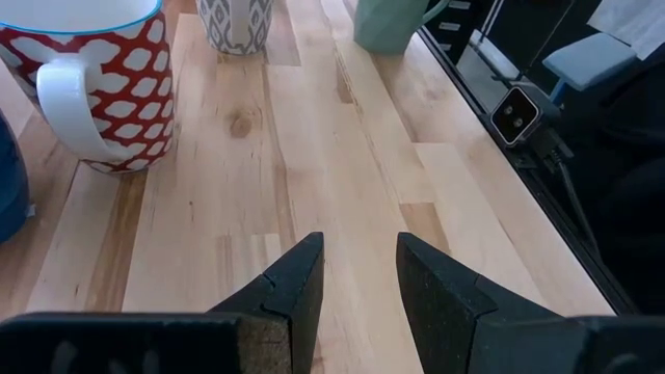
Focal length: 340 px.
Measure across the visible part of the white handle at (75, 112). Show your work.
Actual span ≈ 5.3 cm
Edges: (50, 62), (100, 160)
Span in pixels = √((100 − 50)² + (160 − 62)²) = 110 px
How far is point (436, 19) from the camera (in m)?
0.663
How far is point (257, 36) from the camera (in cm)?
35.1
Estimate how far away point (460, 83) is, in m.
0.403
